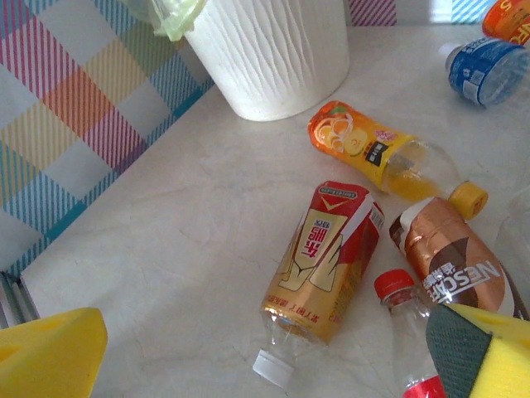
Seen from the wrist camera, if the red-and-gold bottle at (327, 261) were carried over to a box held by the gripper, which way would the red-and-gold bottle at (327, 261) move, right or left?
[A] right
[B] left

B

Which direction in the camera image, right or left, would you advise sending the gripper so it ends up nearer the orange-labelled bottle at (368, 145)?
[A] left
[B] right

B

